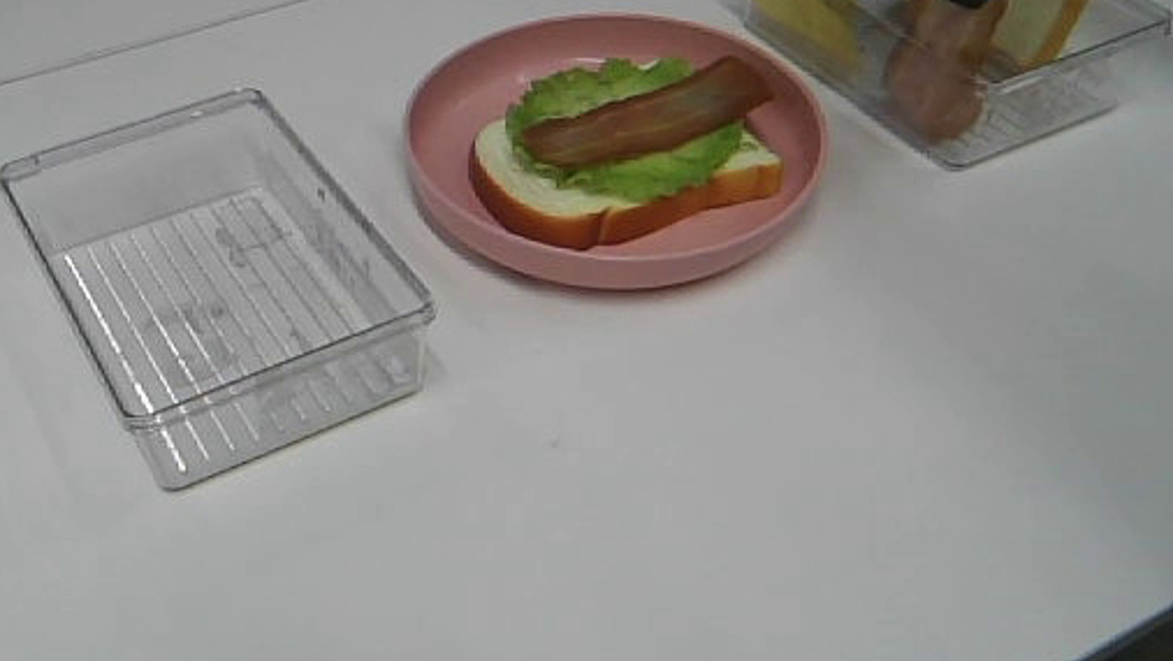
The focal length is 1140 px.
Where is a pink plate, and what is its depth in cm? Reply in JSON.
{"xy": [469, 91], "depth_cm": 62.6}
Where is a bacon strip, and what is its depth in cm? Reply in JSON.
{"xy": [687, 110], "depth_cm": 56.1}
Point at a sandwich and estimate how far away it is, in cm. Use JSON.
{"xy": [620, 149], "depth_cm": 55.3}
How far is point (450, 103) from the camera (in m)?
0.618
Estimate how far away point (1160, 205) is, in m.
0.570
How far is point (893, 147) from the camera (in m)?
0.607
